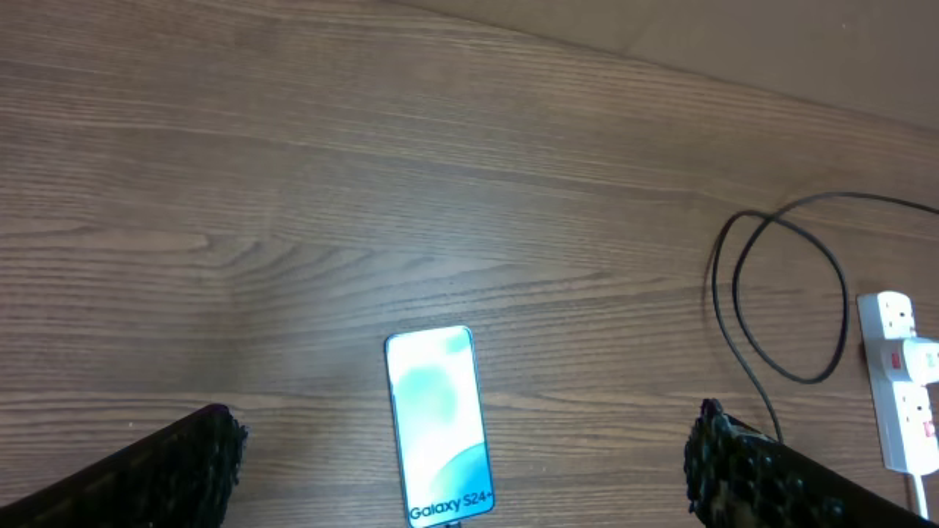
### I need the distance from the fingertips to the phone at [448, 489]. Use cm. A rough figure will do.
Approximately 34 cm

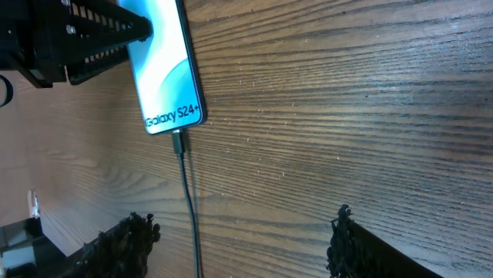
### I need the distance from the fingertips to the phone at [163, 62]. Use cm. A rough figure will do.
Approximately 19 cm

